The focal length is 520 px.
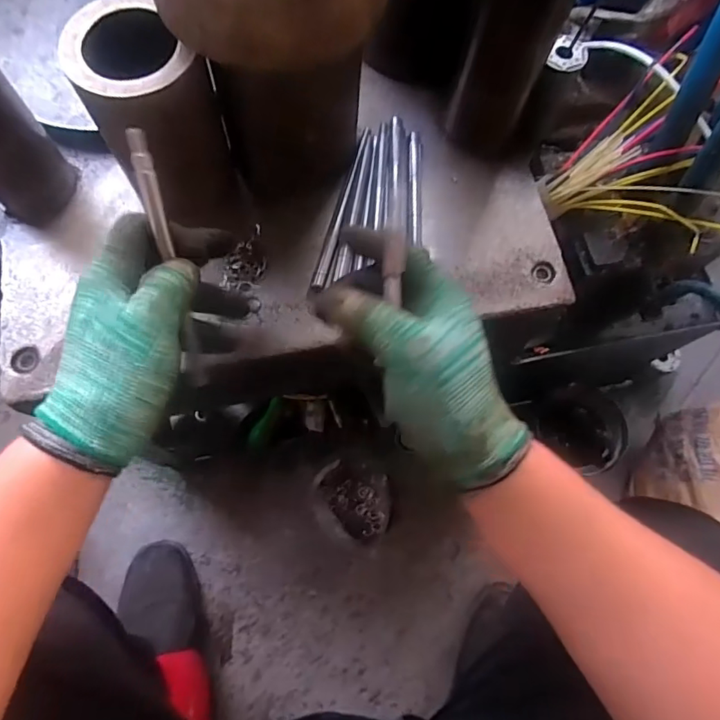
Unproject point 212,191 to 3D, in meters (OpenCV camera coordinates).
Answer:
(-0.130, -0.148, 0.446)

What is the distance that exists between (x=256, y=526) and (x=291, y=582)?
0.096 meters

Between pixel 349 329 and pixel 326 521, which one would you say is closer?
pixel 349 329

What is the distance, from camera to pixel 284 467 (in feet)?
2.674

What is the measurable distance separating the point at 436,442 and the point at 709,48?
1.353 ft

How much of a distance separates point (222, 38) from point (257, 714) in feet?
2.606

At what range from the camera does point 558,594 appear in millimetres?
307

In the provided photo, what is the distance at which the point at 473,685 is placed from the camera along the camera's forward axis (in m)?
0.443

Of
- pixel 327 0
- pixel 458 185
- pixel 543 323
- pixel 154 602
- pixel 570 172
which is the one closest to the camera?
pixel 327 0

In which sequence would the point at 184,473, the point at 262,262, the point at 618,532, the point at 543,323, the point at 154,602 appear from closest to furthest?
the point at 618,532, the point at 262,262, the point at 543,323, the point at 154,602, the point at 184,473

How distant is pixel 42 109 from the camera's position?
0.433m

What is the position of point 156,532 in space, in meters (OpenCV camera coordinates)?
(-0.303, 0.254, 0.766)

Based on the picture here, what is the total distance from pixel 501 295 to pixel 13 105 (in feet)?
1.291

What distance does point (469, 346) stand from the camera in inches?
11.12

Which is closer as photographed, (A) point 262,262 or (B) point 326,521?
(A) point 262,262

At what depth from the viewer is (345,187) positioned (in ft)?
1.434

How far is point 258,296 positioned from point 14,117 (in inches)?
8.36

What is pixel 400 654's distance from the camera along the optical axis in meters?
0.757

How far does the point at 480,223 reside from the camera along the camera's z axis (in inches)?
17.87

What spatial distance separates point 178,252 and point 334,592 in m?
0.610

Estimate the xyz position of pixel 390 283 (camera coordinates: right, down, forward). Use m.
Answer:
(0.017, -0.044, 0.293)

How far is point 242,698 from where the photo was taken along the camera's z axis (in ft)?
2.355

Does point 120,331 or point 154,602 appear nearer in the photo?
point 120,331
